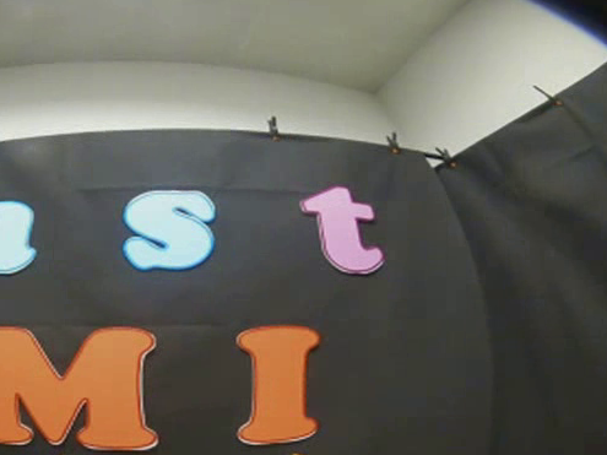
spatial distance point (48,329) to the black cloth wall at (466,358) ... 93.7 cm
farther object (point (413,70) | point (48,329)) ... Point (413,70)
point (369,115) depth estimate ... 219.8 cm
